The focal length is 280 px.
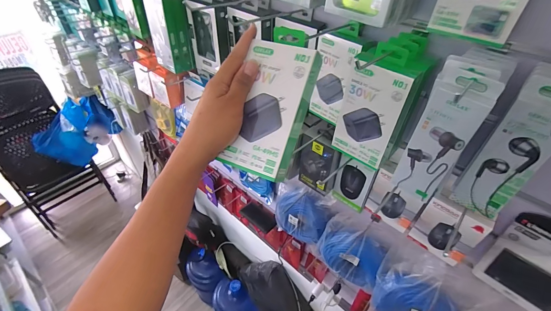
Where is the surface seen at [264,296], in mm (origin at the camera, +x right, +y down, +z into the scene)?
(-54, 673, 1320)

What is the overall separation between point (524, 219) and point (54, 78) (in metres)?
2.50

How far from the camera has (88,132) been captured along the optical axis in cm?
191.8

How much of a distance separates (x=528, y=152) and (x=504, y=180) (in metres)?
0.05

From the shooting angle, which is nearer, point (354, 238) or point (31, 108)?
point (354, 238)

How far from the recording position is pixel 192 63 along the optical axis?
700mm

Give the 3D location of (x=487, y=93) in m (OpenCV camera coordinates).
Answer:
(0.232, -0.068, 0.302)

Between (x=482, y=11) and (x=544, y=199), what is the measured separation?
321 millimetres

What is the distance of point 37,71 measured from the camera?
1836 millimetres

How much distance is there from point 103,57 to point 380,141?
1230 millimetres

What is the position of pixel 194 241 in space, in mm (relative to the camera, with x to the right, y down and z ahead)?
(-431, 456, 1473)

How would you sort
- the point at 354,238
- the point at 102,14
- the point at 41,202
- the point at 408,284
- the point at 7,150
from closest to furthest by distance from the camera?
the point at 408,284, the point at 354,238, the point at 102,14, the point at 7,150, the point at 41,202

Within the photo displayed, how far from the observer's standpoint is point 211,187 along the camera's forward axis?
118.6 centimetres

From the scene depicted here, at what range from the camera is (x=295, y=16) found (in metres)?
0.53

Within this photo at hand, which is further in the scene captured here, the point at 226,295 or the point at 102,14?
the point at 226,295

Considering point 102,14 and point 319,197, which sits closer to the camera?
point 319,197

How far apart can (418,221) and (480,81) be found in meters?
0.32

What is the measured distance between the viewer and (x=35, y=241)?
187.0 centimetres

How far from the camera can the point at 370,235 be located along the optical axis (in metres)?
0.67

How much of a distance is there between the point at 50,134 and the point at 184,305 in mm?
1389

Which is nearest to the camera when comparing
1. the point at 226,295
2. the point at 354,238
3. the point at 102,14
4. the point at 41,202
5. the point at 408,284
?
the point at 408,284

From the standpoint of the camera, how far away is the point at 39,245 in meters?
1.87

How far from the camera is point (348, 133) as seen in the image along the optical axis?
45.7 cm
